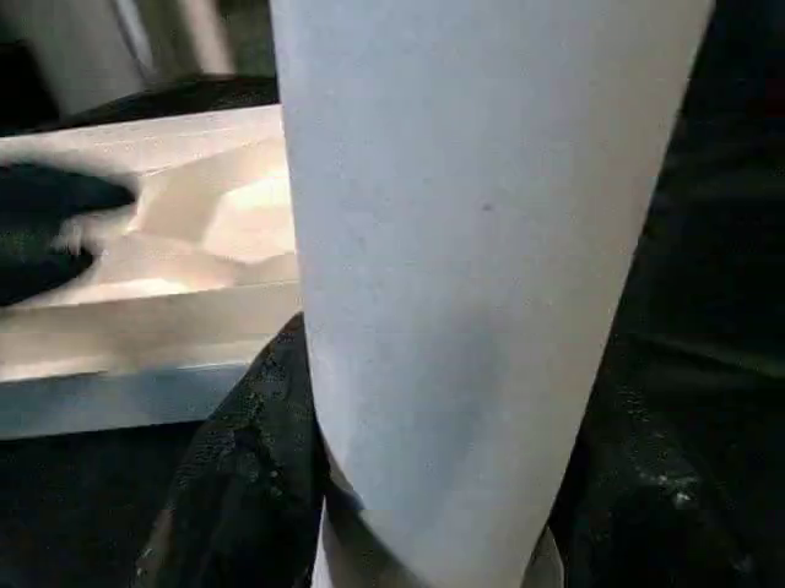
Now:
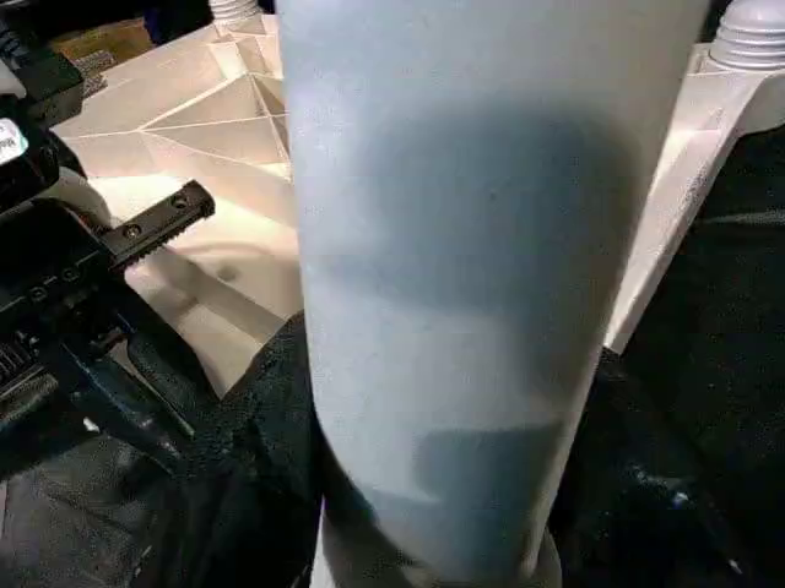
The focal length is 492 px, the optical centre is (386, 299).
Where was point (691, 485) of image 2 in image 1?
on the gripper
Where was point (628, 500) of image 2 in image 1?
on the gripper
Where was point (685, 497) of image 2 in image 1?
on the gripper
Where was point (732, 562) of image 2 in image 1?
on the gripper
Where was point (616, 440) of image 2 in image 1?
on the gripper
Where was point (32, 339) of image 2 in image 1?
out of view
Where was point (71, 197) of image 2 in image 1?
out of view
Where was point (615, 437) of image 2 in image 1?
on the gripper
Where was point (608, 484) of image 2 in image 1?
on the gripper
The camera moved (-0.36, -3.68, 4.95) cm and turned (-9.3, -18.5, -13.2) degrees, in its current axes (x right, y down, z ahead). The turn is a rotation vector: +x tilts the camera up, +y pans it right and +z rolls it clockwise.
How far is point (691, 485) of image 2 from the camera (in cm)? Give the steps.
In image 1: it moves with the camera, so can't triangulate
Estimated depth ≈ 5.7 cm
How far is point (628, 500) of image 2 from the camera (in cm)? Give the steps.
In image 1: it moves with the camera, so can't triangulate
Estimated depth ≈ 6.0 cm
